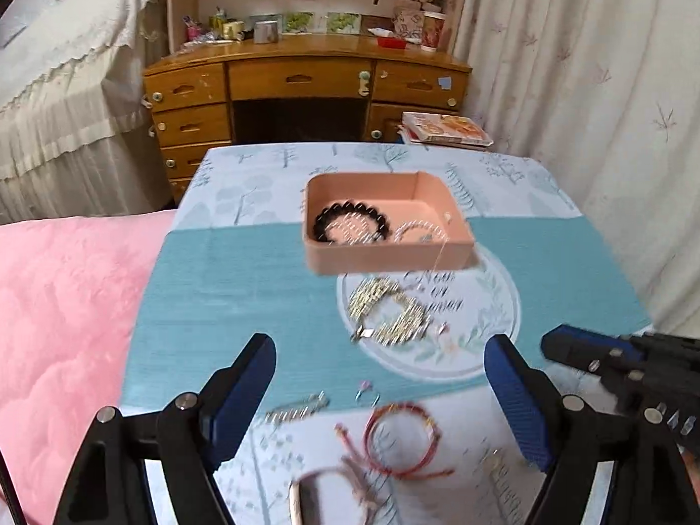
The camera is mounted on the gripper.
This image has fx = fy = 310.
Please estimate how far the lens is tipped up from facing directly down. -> 41°
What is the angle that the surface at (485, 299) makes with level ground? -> 0°
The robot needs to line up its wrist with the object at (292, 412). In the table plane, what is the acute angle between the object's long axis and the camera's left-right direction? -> 25°
